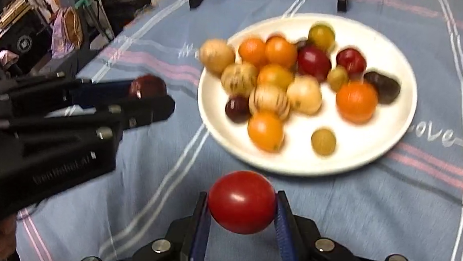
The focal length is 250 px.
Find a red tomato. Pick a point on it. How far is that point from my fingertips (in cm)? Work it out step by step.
Where the fingertips would meet: pixel (246, 204), depth ≈ 12.9 cm
Red tomato: pixel (242, 202), depth ≈ 10.2 cm
Ahead = object depth − fingertip depth = 10.2 − 12.9 = -2.7 cm
Right of the fingertips ≈ -0.2 cm
Down from the fingertips ≈ -0.9 cm
Distance = √(ahead² + right² + down²) = √((-2.7)² + (-0.2)² + (-0.9)²) = 2.9 cm
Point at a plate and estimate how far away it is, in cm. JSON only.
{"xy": [396, 135], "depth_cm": 19.4}
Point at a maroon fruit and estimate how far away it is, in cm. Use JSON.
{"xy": [146, 86], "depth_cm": 15.2}
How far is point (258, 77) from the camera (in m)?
0.28
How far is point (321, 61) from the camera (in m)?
0.26
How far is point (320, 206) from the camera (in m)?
0.21
